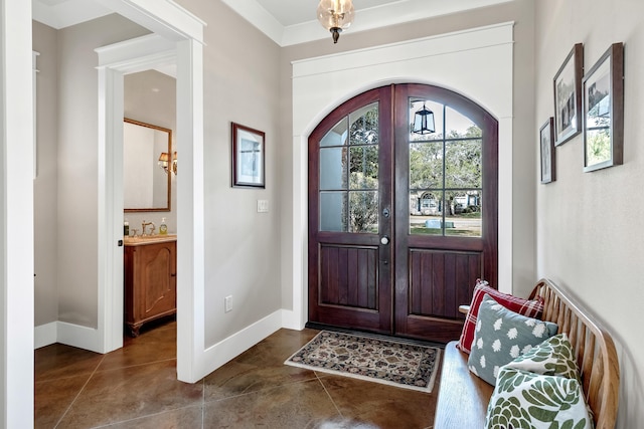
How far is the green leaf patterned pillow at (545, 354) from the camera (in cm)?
120.5
